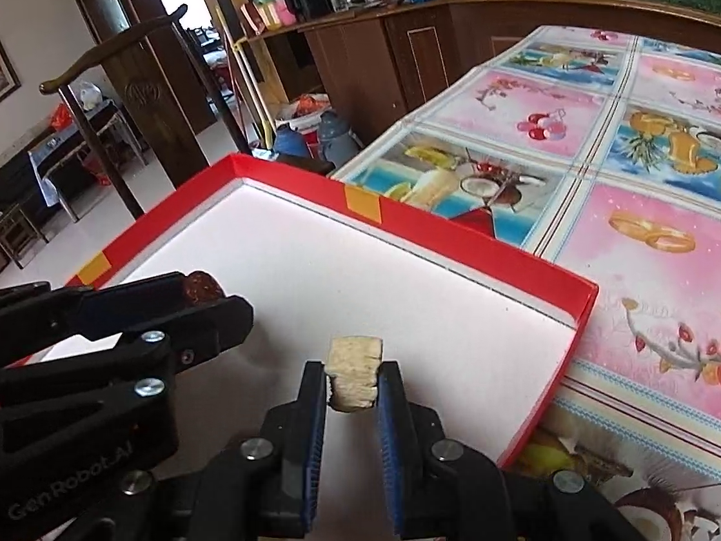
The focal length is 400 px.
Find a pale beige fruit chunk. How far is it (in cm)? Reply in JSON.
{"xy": [355, 373], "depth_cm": 11.3}
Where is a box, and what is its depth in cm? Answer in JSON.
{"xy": [456, 264], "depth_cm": 17.6}
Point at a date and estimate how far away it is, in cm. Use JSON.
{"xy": [200, 286], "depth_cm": 15.6}
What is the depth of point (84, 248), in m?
2.296
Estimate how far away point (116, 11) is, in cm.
284.3
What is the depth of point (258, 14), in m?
1.529
